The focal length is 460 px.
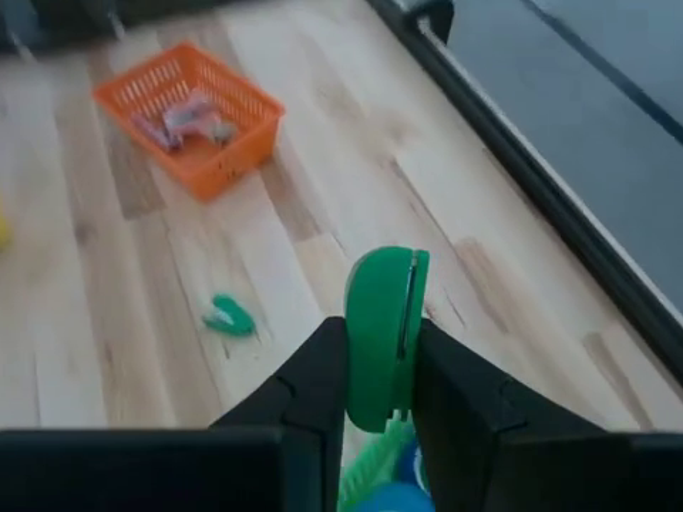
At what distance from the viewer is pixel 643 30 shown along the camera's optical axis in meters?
2.064

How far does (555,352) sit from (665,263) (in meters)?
1.340

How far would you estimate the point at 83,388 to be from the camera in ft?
1.106

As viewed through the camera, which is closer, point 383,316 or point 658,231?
point 383,316

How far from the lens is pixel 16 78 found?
1.682ft

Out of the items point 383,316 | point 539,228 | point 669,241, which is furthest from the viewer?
point 669,241

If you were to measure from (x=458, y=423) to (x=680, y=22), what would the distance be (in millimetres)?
2760

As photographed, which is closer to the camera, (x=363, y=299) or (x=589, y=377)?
(x=363, y=299)

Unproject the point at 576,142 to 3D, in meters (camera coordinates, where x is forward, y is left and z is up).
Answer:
(1.681, -0.852, 0.409)

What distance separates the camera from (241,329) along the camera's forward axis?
1.165 feet

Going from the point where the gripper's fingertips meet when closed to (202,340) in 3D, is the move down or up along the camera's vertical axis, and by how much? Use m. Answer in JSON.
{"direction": "down", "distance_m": 0.047}

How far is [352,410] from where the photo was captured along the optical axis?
96 mm

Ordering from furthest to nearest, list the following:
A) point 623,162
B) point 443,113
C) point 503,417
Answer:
point 623,162, point 443,113, point 503,417

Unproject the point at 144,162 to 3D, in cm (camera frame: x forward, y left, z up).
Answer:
(45.3, 19.5, 9.2)

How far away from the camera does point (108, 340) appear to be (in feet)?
1.173

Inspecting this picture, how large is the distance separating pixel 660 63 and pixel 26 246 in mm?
2374

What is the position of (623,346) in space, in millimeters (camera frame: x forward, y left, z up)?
(369, -225, -72)

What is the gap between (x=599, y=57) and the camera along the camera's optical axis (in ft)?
6.395

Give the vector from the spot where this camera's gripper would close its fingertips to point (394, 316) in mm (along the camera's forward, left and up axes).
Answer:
(-14, -2, 7)

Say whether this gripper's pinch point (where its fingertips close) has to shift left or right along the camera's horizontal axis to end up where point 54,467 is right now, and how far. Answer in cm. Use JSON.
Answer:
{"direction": "left", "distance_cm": 3.1}

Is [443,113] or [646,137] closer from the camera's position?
[443,113]

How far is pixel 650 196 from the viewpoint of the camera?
1.560m

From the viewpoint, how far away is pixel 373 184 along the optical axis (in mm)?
448

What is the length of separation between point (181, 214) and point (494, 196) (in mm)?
294

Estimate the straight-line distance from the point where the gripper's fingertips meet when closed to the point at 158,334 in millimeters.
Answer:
298

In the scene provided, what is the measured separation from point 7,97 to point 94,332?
0.321 m

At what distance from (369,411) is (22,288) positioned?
1.289 ft
